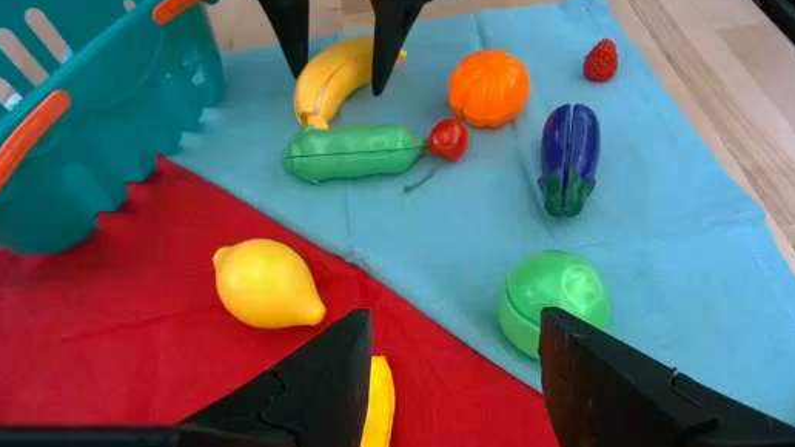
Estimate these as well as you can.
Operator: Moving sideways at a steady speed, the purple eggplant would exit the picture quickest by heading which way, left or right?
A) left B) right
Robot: B
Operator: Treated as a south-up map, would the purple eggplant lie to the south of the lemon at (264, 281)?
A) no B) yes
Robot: B
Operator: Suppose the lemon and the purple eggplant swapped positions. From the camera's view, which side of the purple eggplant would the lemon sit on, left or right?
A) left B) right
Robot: B
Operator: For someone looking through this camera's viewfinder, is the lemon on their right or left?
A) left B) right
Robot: A
